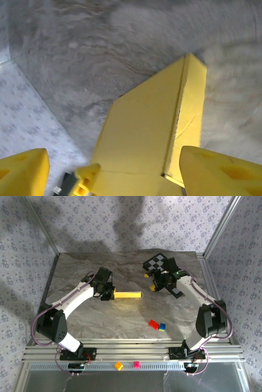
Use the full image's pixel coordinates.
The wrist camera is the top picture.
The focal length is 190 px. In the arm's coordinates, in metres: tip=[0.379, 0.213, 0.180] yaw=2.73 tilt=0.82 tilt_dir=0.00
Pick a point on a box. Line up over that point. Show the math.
Box: at (149, 133)
Where the gripper would land: (233, 37)
Error right in the image ≈ -0.021 m
Error up in the image ≈ -0.085 m
Image right, in the arm's axes = (cos(yaw), sin(yaw)) = (cos(2.73), sin(2.73)) = (-0.916, 0.400)
Image up, in the arm's axes = (-sin(yaw), cos(yaw)) = (-0.400, -0.916)
Move = error right · image right + error up · image up = -0.021 · (-0.916, 0.400) + (-0.085) · (-0.400, -0.916) = (0.053, 0.069) m
Target = tip + move = (0.379, 0.213) + (0.053, 0.069) = (0.432, 0.282) m
Distance to move = √(0.053² + 0.069²) = 0.087 m
Lined up before the move (within 0.02 m)? 0.087 ≥ 0.02, so no
